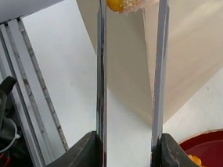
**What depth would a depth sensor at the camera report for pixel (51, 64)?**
roughly 63 cm

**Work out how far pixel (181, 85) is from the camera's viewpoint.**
roughly 44 cm

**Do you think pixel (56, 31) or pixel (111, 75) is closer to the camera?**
pixel (111, 75)

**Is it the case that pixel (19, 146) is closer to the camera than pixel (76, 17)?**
yes

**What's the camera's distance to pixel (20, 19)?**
roughly 72 cm

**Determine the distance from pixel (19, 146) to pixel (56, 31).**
roughly 25 cm

